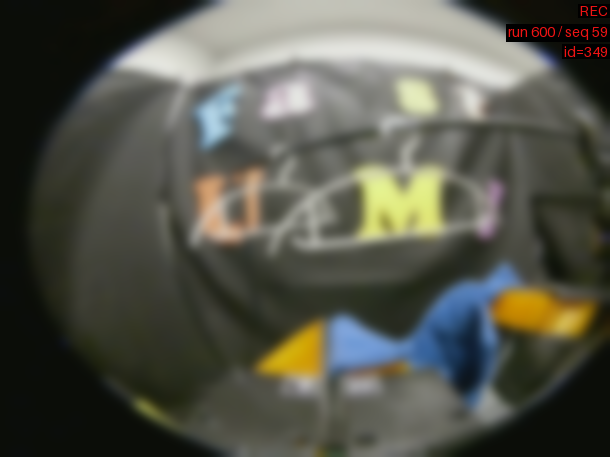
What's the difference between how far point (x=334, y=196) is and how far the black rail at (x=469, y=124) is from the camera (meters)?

0.481

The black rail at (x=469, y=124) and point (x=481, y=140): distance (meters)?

0.645

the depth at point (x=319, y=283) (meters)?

0.660

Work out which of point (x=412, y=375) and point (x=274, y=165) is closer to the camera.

point (x=412, y=375)

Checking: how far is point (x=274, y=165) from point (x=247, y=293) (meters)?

0.534

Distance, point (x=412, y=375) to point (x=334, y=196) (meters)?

0.616

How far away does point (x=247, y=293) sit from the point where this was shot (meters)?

0.718

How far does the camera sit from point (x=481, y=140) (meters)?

0.498

